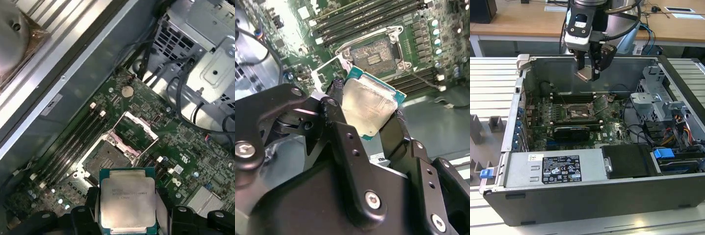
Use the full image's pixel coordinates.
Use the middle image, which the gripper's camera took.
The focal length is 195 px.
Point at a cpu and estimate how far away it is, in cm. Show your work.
Pixel: (368, 106)
Edges: (343, 92), (388, 118)
Span in the image = √((388 - 343)² + (118 - 92)²) = 52 px
Actual span ≈ 4.0 cm
Distance = focal length · actual span / span in the image = 195 · 4.0 / 52 = 15.0 cm
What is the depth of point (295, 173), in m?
0.299
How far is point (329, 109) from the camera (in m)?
0.104
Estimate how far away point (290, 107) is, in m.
0.094
